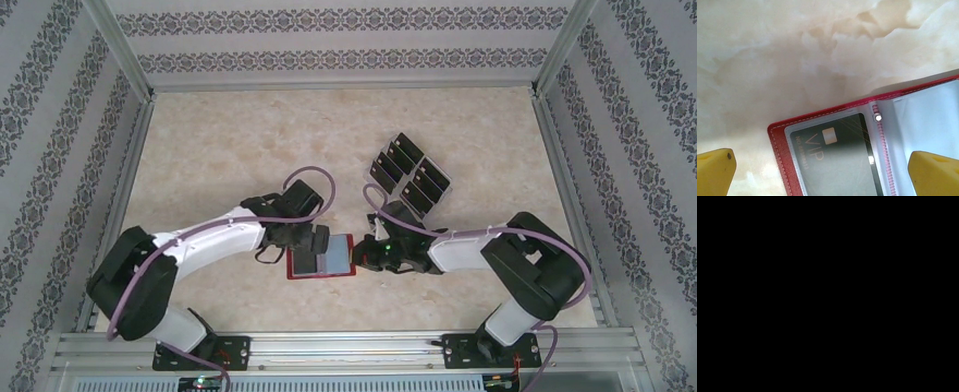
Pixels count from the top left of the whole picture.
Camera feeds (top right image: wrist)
The side offset from the fingertips to the wallet near (x=781, y=157) works out to 1.2in to the left.
Along the gripper's pointing direction, the wallet near (x=781, y=157) lies ahead of the fingertips by 1.1in.
